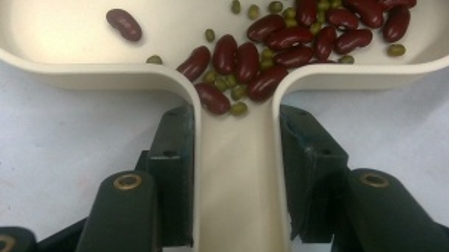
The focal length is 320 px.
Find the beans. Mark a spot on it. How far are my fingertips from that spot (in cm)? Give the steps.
Where the fingertips would meet: at (232, 139), depth ≈ 10.8 cm
Beans: at (289, 39), depth ≈ 10.6 cm
Forward = object depth - fingertip depth = 10.6 - 10.8 = -0.2 cm
Right of the fingertips ≈ 1.9 cm
Down from the fingertips ≈ -3.3 cm
Distance = √(forward² + right² + down²) = √((-0.2)² + 1.9² + (-3.3)²) = 3.8 cm
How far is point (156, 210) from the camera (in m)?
0.063
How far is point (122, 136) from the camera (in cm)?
11.6
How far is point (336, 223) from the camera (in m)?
0.071
